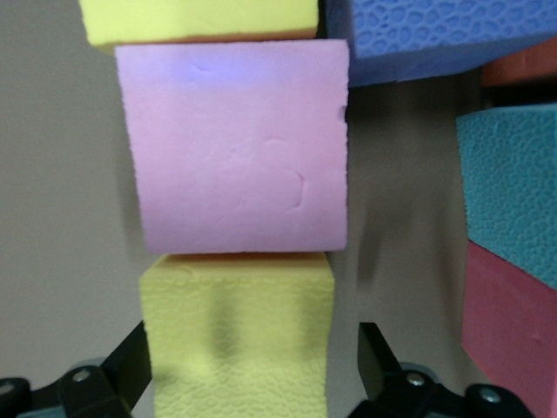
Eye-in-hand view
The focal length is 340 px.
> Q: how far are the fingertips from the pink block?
About 10.6 cm straight-line.
